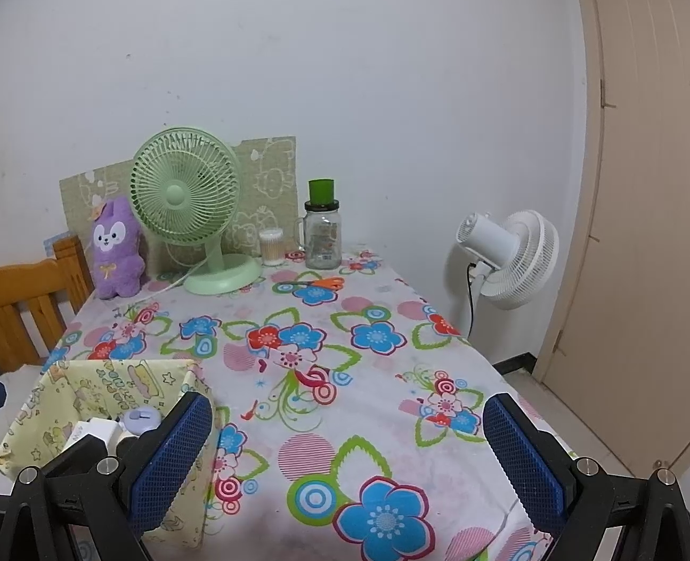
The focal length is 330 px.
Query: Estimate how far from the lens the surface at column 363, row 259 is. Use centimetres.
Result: 74.4 centimetres.
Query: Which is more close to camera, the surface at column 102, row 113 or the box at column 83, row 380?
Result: The box at column 83, row 380.
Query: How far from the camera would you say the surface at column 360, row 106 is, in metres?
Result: 0.708 metres.
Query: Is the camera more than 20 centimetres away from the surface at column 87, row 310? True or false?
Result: True.
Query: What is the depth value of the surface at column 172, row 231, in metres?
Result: 0.515 metres.
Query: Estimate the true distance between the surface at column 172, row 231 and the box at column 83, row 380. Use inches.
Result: 12.5 inches.
